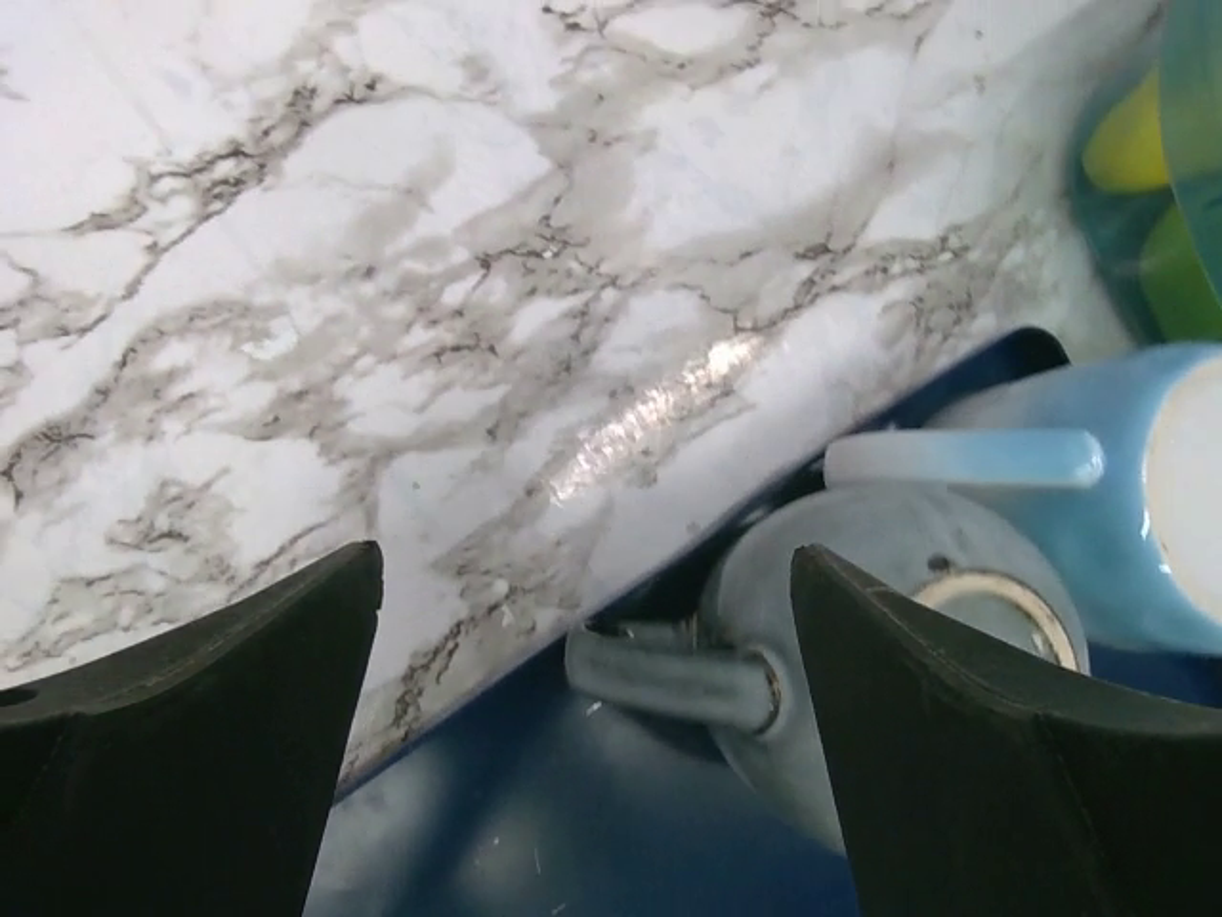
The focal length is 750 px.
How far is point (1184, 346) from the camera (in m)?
0.20
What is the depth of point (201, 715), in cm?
8.6
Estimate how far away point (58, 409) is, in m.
0.21
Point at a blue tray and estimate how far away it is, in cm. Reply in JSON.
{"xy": [545, 803], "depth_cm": 22.6}
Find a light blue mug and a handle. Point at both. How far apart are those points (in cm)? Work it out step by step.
Light blue mug: at (1096, 457), depth ≈ 18.4 cm
Handle: at (1037, 459), depth ≈ 19.0 cm
Difference across the image ≈ 1.1 cm
Depth difference = 19.0 − 18.4 = 0.6 cm
Distance = √(difference across the image² + depth difference²) = √(1.1² + 0.6²) = 1.3 cm
